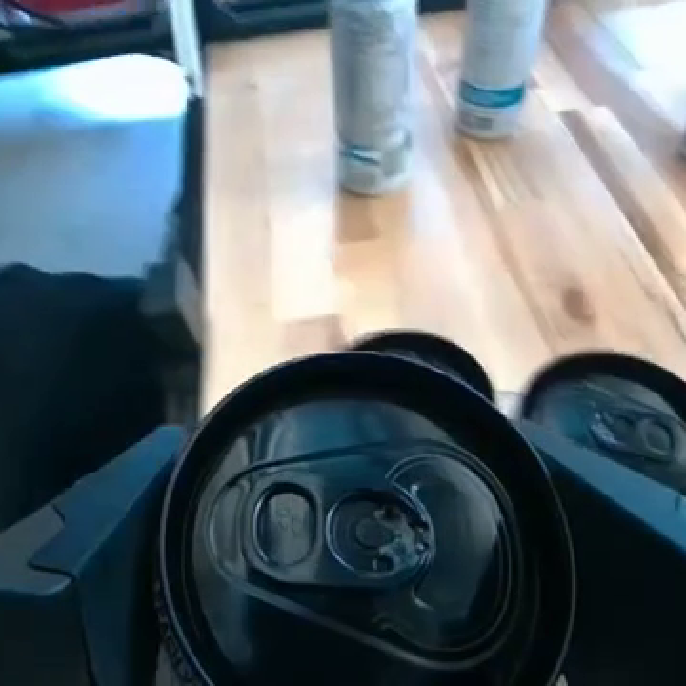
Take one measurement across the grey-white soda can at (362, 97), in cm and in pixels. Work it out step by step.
Actual span ~ 5.5 cm
Edges: (334, 97), (412, 97)
Apparent span = 412 - 334 = 78 px
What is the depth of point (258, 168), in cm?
53.8
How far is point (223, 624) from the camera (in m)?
0.080
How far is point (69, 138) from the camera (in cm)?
219.8
